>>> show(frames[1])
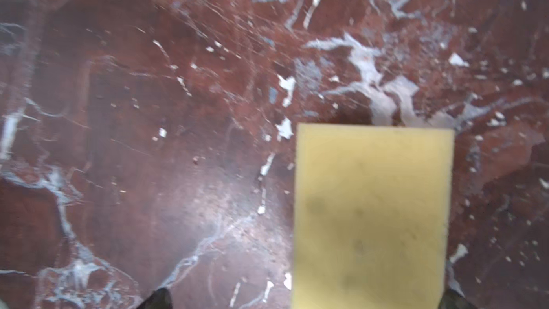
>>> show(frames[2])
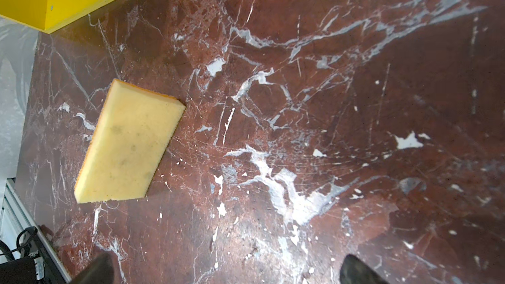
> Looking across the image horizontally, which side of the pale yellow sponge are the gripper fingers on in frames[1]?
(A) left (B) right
(A) left
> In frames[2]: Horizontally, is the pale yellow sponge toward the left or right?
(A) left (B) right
(A) left
